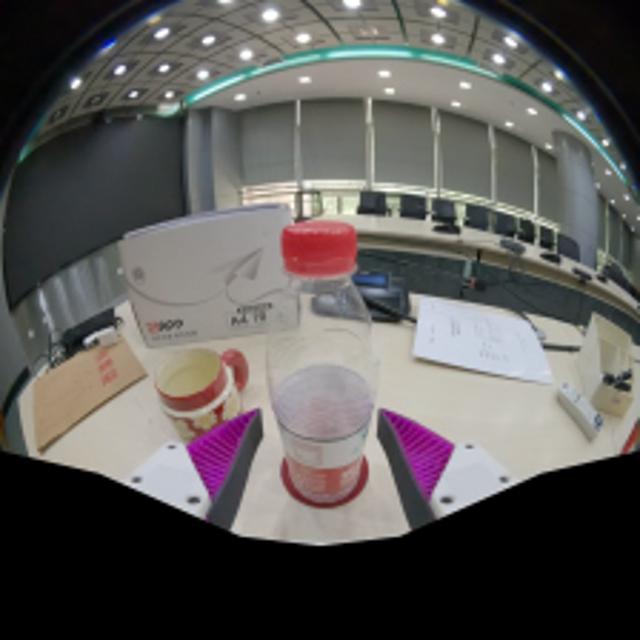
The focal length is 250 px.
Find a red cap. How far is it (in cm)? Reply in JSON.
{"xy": [315, 247], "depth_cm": 9.2}
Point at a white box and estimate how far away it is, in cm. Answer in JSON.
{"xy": [218, 275], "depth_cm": 37.5}
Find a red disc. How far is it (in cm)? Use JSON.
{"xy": [284, 475], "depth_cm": 21.6}
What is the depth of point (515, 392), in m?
0.283
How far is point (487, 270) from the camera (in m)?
2.473
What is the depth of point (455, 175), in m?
3.873
